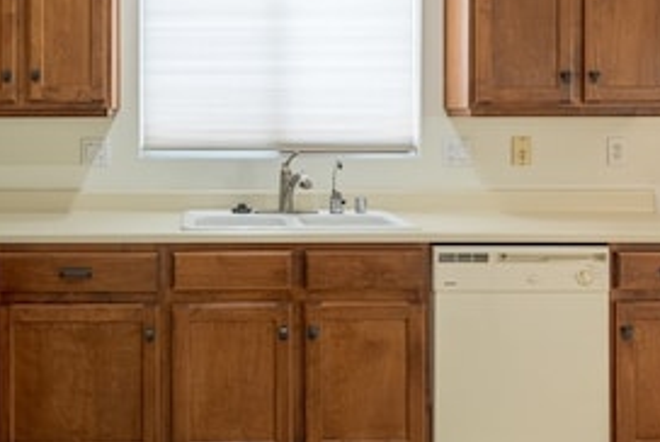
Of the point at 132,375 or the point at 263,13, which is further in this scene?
the point at 263,13

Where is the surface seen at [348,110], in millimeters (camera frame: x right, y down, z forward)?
(67, -471, 3446)

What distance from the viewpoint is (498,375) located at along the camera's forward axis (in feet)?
9.82

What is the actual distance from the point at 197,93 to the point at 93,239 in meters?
0.91

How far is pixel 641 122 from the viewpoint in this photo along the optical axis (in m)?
3.62

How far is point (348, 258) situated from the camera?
2.88m

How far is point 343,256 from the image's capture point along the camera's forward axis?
9.44 ft

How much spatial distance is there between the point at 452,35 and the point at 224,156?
1054 millimetres

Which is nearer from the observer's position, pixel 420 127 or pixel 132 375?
pixel 132 375

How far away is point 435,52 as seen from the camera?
3454 millimetres

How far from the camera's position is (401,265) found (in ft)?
9.56

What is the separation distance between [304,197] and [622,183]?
1334 mm

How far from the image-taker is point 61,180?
324 cm

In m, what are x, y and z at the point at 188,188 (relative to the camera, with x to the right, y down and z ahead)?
(-0.60, -0.14, 3.33)

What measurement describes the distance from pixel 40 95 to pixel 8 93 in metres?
0.12

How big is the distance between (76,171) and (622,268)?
2.07 metres

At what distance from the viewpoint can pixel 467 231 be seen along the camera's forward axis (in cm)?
293

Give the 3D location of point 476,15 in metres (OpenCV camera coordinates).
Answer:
(0.54, -0.78, 3.14)

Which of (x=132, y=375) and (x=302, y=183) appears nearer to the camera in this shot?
(x=132, y=375)

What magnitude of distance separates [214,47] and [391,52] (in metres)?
0.75

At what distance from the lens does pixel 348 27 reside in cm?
340
